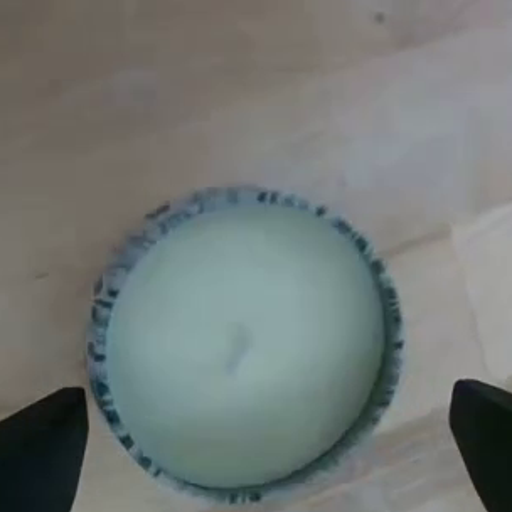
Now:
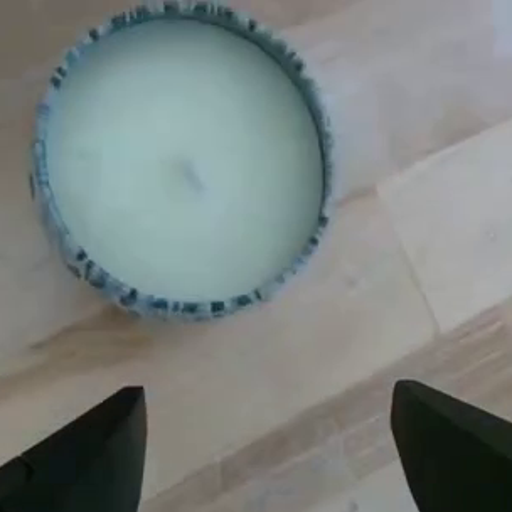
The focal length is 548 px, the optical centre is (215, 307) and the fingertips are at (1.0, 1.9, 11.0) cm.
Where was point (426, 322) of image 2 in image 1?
[479, 371]
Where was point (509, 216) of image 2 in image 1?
out of view
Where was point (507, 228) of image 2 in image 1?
out of view
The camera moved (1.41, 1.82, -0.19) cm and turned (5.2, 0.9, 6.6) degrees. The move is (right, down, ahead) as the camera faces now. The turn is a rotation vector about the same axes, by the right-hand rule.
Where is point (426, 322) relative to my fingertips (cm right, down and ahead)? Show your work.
In image 1: (479, 371)
Lens distortion: small
With the camera's turn undone = (479, 371) rotated by (-5.2, -0.9, -6.6) degrees = (480, 391)
Shift in y = 391 − 322 = 69 px
Pixels from centre = 391 − 307 = 84 px
Depth = (focal length × move down − pixels from centre × move ahead) ÷ shift = (548 × 1.82 − 84 × (-0.19)) ÷ 69 = (997.36 − (-15.96)) ÷ 69 = 1013.32 ÷ 69 = 14.7 cm
Right of the camera = (x − centre x) × depth ÷ focal length = (426 − 215) × 14.7 ÷ 548 = 5.7 cm
Down from the camera = (y − centre y) × depth ÷ focal length = (322 − 307) × 14.7 ÷ 548 = 0.4 cm
Offset = (right, down, depth) − fingertips = (5.7, 0.4, 14.7) − (1.0, 1.9, 11.0) = (4.7, -1.5, 3.7) cm
Would closing now pinch that exact spot? no
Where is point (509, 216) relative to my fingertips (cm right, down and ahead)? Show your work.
In image 1: out of view, so can't triangulate
Estimated depth ≈ 15.6 cm
Right of the camera = (x − centre x) × depth ÷ focal length = (509 − 215) × 15.6 ÷ 548 = 8.4 cm
Down from the camera = (y − centre y) × depth ÷ focal length = (216 − 307) × 15.6 ÷ 548 = -2.6 cm
Offset = (right, down, depth) − fingertips = (8.4, -2.6, 15.6) − (1.0, 1.9, 11.0) = (7.4, -4.5, 4.6) cm
Would closing now pinch that exact spot? no
